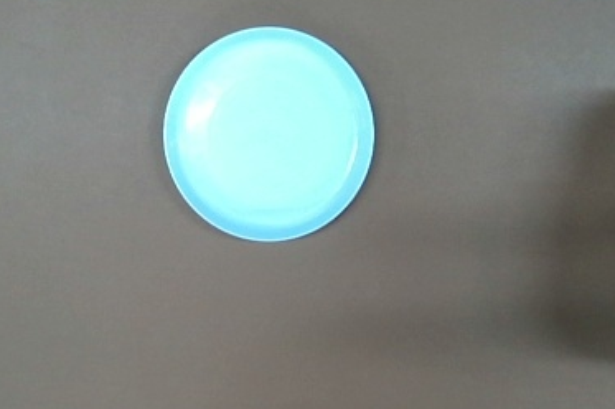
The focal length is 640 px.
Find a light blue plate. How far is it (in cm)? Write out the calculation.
Position in the image: (269, 121)
Edge pixels: (269, 27), (269, 239)
Apparent size = 239 - 27 = 212 px
True size ~ 18.6 cm
Depth = focal length * true size / apparent size = 640 * 18.6 / 212 = 56.2 cm
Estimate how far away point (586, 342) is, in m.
0.62
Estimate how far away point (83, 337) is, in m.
0.62
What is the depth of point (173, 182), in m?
0.59
